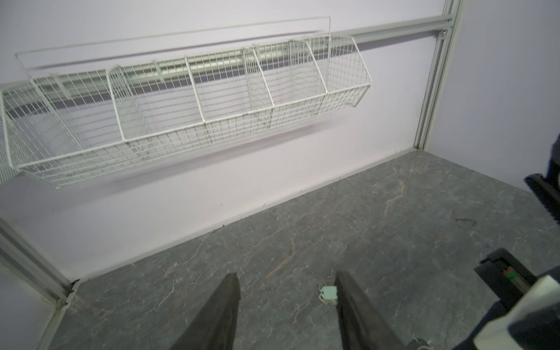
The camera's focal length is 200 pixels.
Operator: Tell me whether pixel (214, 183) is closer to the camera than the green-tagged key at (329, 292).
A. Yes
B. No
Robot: B.
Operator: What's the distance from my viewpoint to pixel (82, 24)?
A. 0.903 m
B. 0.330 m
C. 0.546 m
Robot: B.
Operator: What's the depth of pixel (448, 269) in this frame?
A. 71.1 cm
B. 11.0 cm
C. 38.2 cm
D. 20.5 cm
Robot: C.
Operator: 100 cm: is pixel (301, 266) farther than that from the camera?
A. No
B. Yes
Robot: A.
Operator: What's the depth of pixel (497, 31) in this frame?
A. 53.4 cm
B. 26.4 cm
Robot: A.
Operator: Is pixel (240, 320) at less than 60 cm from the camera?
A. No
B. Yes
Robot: B.
